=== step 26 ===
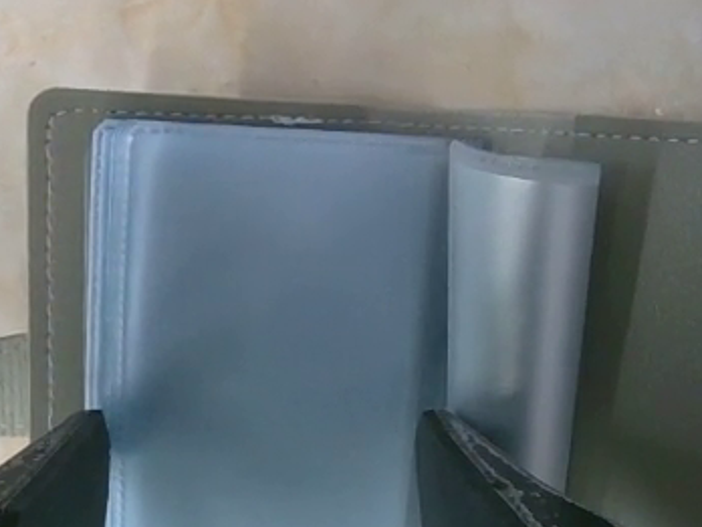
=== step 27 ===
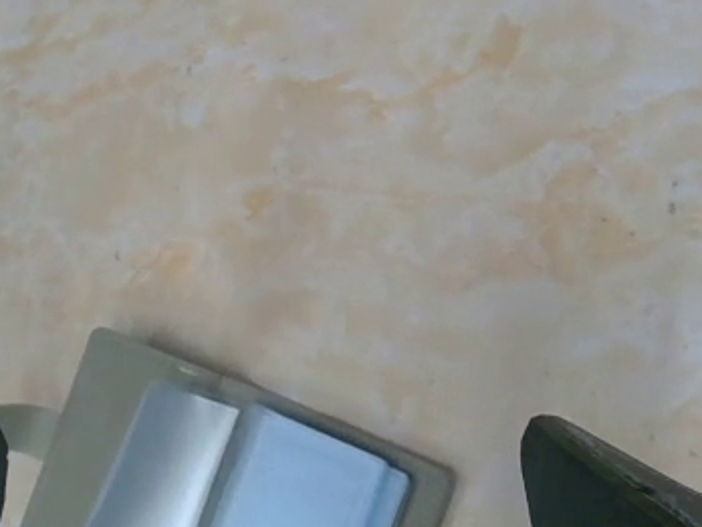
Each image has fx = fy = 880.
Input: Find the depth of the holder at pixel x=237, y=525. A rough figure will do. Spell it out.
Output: thirty-two centimetres
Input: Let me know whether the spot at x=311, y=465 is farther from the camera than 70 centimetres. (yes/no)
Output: no
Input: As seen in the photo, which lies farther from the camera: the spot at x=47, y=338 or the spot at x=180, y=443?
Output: the spot at x=47, y=338
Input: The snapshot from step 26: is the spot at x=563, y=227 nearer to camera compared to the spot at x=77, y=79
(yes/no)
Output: yes
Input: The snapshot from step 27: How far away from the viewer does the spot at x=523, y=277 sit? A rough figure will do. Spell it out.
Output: thirty-one centimetres
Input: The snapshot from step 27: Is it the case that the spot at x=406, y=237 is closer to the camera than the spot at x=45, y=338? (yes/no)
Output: yes
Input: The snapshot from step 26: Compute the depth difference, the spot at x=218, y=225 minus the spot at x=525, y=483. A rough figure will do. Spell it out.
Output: three centimetres
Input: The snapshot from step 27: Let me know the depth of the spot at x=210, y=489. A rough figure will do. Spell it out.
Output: thirty-three centimetres
